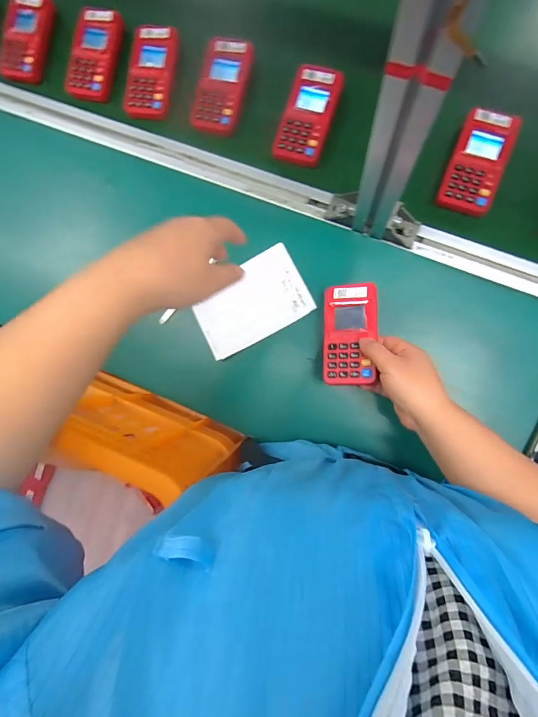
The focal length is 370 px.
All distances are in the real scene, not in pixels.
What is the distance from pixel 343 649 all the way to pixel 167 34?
0.68 m

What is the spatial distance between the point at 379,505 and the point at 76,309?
229 mm

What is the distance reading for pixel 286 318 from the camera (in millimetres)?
480

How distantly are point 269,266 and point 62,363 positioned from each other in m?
0.31

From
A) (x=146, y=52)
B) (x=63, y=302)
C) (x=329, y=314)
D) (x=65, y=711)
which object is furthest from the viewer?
(x=146, y=52)

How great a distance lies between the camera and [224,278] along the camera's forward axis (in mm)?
297

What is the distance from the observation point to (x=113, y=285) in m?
0.23

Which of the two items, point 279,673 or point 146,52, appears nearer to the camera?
point 279,673

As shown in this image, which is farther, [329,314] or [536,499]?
[329,314]

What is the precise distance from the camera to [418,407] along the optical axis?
0.35 m

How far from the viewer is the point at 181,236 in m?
0.25

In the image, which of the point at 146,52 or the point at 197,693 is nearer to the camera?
the point at 197,693

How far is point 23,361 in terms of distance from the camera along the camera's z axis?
21.4 cm

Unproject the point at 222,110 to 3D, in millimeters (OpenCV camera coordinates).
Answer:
(-63, -334, 493)

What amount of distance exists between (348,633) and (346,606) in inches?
0.42

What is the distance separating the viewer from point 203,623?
167 mm

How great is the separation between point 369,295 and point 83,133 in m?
0.48

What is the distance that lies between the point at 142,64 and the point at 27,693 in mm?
639

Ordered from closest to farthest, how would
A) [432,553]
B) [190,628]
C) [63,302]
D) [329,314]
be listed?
[190,628]
[432,553]
[63,302]
[329,314]

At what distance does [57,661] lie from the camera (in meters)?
0.14

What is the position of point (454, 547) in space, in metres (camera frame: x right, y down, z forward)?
(0.100, 0.102, 0.198)

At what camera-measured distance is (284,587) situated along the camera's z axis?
7.02 inches

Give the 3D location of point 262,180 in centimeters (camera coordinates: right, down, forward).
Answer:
(-0.9, -24.3, 50.0)
